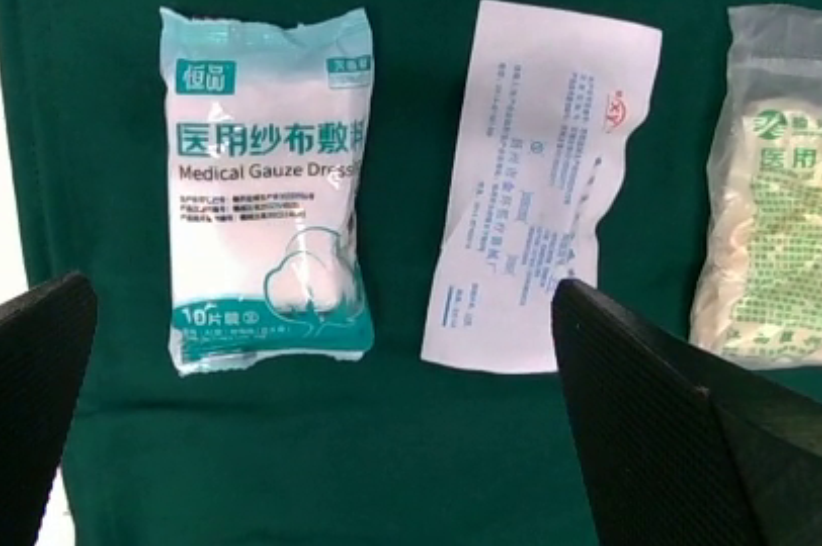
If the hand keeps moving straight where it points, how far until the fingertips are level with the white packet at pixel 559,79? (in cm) ~8.8 cm
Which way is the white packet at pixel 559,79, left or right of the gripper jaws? Right
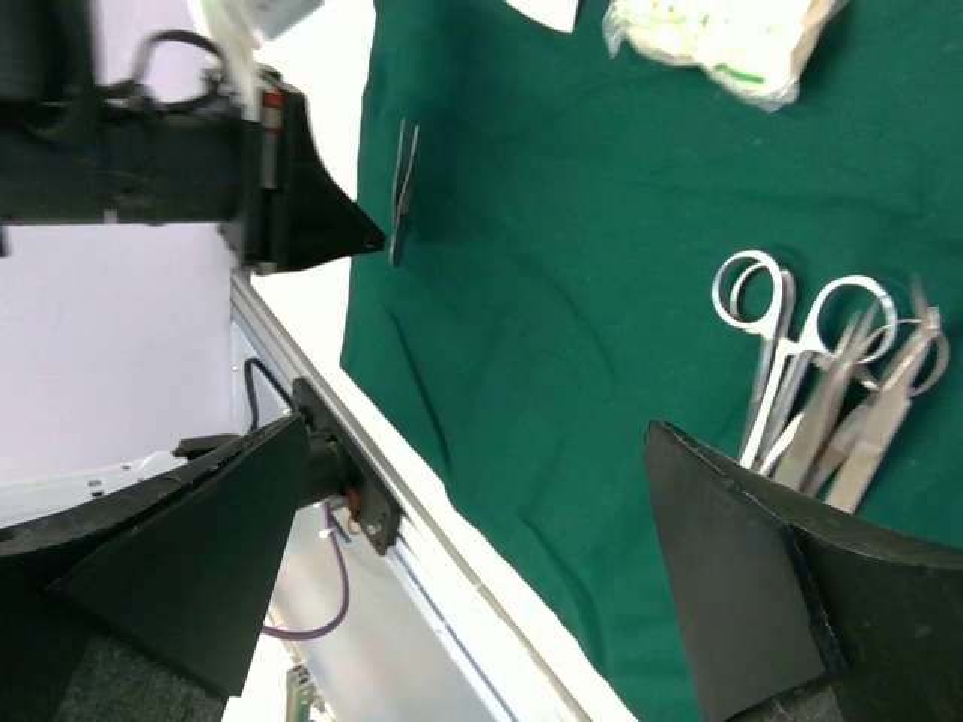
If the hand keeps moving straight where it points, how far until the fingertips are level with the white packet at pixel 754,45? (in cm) ~12.3 cm
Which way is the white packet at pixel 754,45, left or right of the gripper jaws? Right
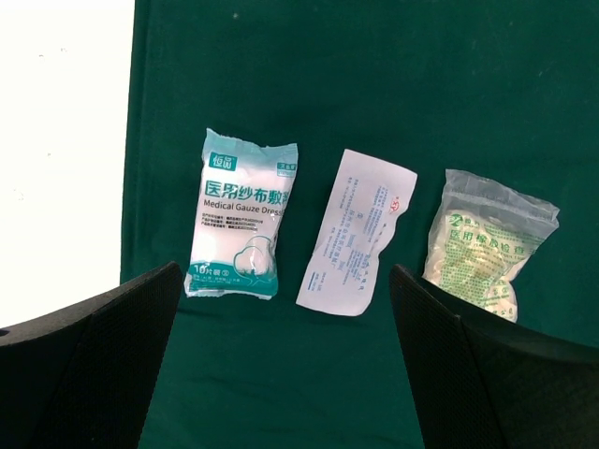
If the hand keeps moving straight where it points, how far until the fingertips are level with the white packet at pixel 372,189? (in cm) ~9.2 cm
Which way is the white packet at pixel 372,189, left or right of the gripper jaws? Right
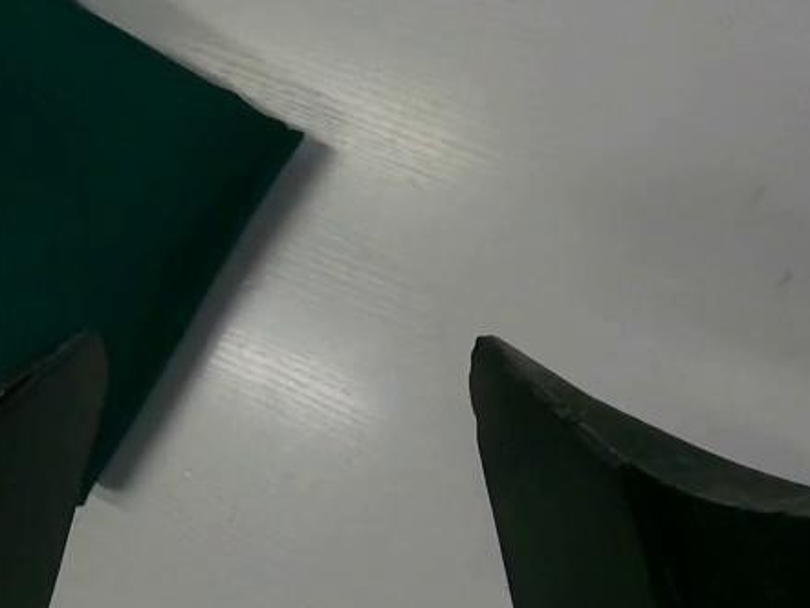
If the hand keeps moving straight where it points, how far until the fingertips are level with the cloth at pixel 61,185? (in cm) ~19.0 cm
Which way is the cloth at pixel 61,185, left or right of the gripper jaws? Left
